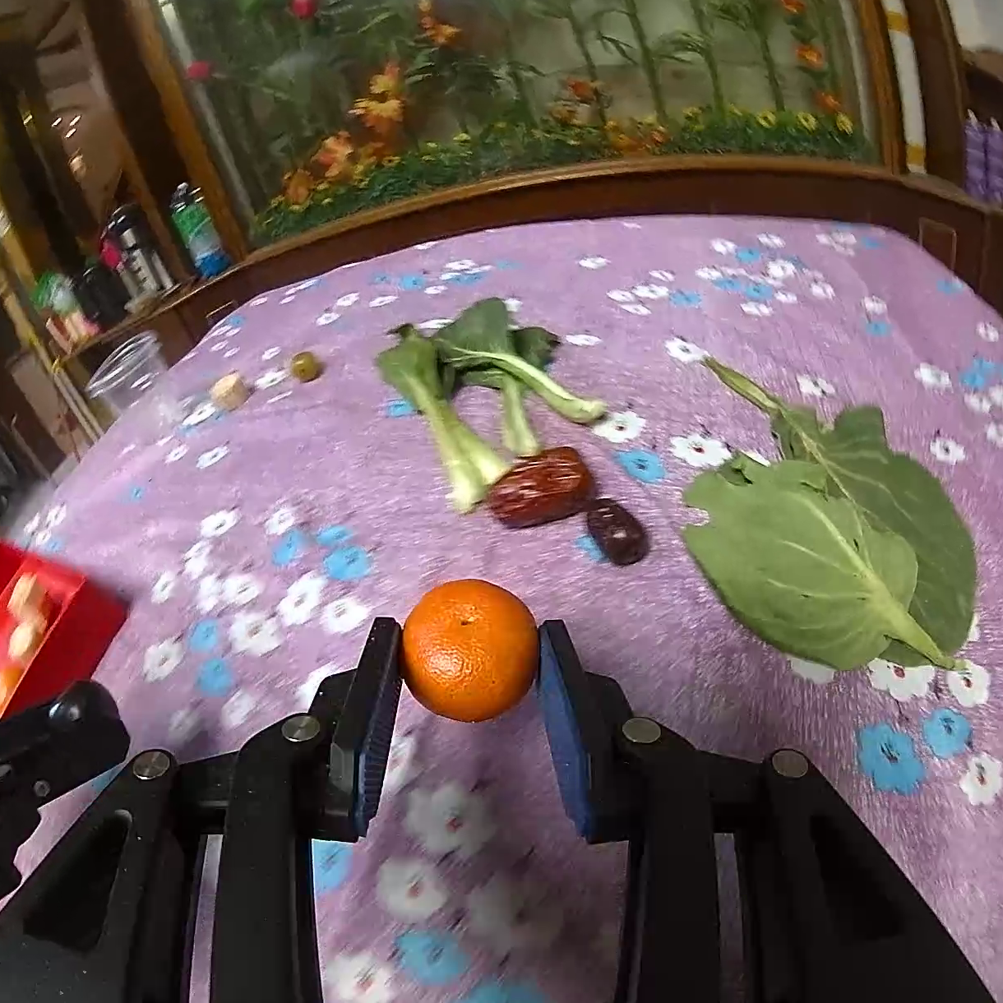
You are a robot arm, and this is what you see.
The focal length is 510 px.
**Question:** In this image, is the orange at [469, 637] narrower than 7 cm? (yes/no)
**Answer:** Yes.

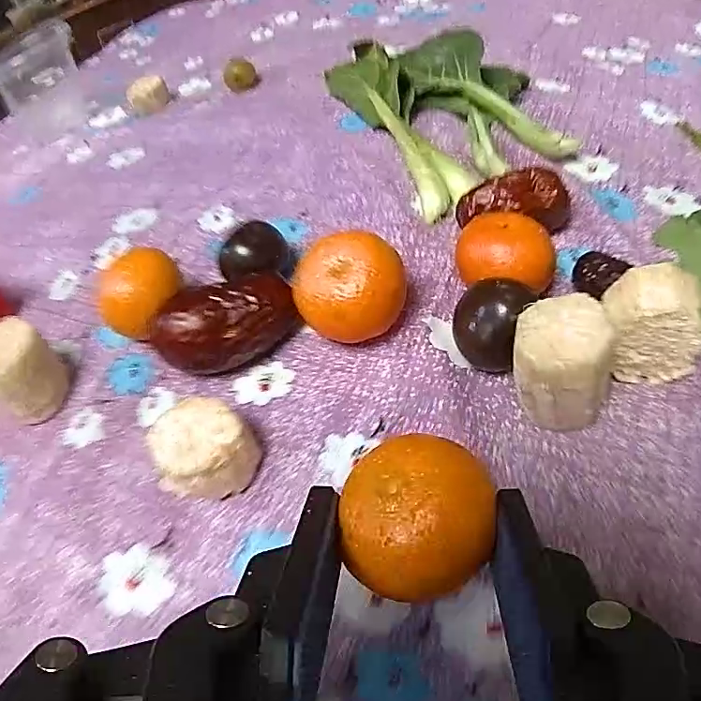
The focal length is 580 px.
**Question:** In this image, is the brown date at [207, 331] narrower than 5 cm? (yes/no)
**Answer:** Yes.

